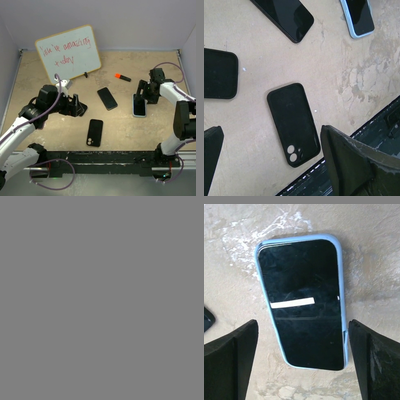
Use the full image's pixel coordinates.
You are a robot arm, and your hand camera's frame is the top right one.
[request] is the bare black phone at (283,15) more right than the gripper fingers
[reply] Yes.
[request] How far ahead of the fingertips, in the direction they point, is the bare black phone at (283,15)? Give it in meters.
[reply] That'd be 0.249 m.
